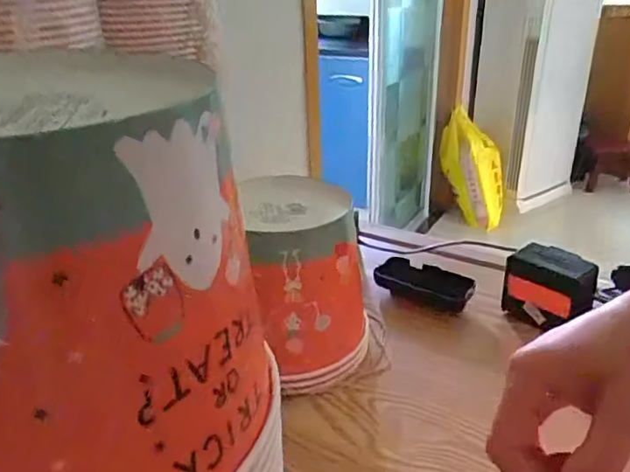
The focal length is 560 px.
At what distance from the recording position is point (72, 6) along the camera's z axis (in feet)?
1.735

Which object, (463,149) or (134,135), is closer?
(134,135)

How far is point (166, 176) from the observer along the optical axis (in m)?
0.155

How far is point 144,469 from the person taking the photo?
172mm

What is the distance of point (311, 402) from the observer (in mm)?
480

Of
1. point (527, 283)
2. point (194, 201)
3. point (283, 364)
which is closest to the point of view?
point (194, 201)

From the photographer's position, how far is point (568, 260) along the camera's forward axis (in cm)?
55.4

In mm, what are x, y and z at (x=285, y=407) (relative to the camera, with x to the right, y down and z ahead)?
(-25, 145, 474)

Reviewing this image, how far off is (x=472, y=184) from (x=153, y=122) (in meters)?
2.480

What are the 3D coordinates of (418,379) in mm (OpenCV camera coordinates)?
(94, 131, 509)

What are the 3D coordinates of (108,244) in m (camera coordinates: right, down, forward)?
(-0.053, 0.002, 0.146)

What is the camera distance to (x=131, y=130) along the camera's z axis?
5.62 inches

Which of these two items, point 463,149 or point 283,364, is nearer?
point 283,364

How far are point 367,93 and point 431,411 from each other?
2.121 metres

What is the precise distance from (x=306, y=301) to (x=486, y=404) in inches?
7.05

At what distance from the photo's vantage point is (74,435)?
15.7cm

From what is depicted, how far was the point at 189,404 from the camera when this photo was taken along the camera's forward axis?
0.179m

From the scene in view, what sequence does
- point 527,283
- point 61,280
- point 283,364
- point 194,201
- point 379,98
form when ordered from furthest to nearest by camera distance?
point 379,98 > point 527,283 > point 283,364 > point 194,201 > point 61,280

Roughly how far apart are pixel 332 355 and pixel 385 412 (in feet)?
0.214

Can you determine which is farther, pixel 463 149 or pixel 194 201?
pixel 463 149

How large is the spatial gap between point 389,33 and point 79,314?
7.172ft

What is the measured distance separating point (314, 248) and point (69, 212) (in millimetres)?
323

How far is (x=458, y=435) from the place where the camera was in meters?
0.448
